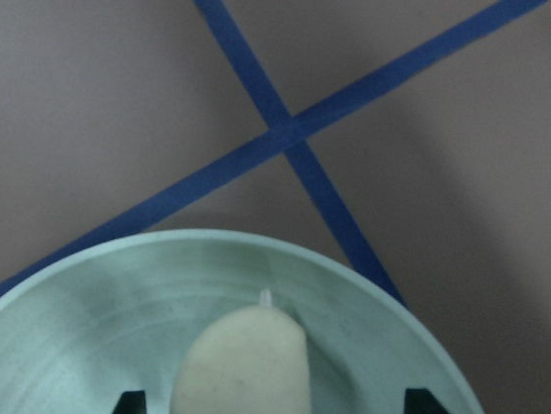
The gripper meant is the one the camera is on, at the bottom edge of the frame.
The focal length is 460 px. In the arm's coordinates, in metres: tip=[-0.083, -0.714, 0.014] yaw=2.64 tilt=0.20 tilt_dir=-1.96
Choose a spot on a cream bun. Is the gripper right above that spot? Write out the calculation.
Cream bun: at (244, 391)
Where the gripper would land: (272, 403)
Offset right in the image ≈ -0.008 m
Offset up in the image ≈ 0.011 m
Image right, in the arm's axes = (cos(yaw), sin(yaw)) = (cos(2.64), sin(2.64)) = (-0.877, 0.481)
Image up, in the arm's axes = (-sin(yaw), cos(yaw)) = (-0.481, -0.877)
Move = offset right × image right + offset up × image up = -0.008 × (-0.877, 0.481) + 0.011 × (-0.481, -0.877) = (0.002, -0.013) m
Target = tip + move = (-0.083, -0.714) + (0.002, -0.013) = (-0.081, -0.727) m
Length of the move = √(0.002² + (-0.013)²) = 0.013 m
Lined up (within 0.02 m)? 0.013 < 0.02, so yes
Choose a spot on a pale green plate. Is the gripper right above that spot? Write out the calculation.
Pale green plate: at (37, 366)
Where the gripper would land: (272, 403)
Offset right in the image ≈ -0.083 m
Offset up in the image ≈ 0.014 m
Image right, in the arm's axes = (cos(yaw), sin(yaw)) = (cos(2.64), sin(2.64)) = (-0.877, 0.481)
Image up, in the arm's axes = (-sin(yaw), cos(yaw)) = (-0.481, -0.877)
Move = offset right × image right + offset up × image up = -0.083 × (-0.877, 0.481) + 0.014 × (-0.481, -0.877) = (0.066, -0.052) m
Target = tip + move = (-0.083, -0.714) + (0.066, -0.052) = (-0.017, -0.766) m
Length of the move = √(0.066² + (-0.052)²) = 0.084 m
Lined up (within 0.02 m)? 0.084 ≥ 0.02, so no
